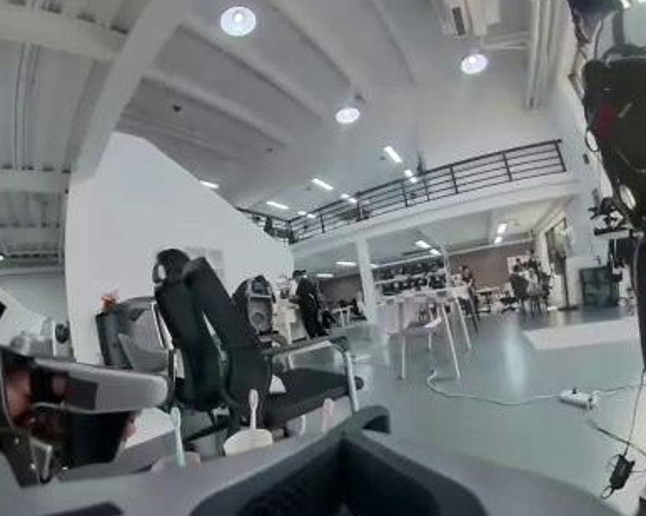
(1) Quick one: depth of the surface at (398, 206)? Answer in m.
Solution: I'd say 6.11 m.
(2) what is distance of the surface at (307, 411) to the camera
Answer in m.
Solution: 0.80 m.
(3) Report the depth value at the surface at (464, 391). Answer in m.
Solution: I'd estimate 1.47 m.
